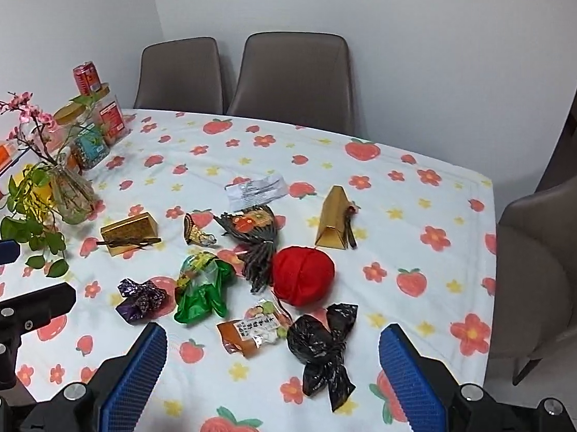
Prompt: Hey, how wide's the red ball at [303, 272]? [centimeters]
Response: ~8.0 cm

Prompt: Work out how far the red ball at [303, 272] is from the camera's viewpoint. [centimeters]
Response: ~39.4 cm

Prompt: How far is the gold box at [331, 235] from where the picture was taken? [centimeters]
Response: ~47.9 cm

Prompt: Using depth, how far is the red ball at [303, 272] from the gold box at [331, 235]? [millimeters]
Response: ~111 mm

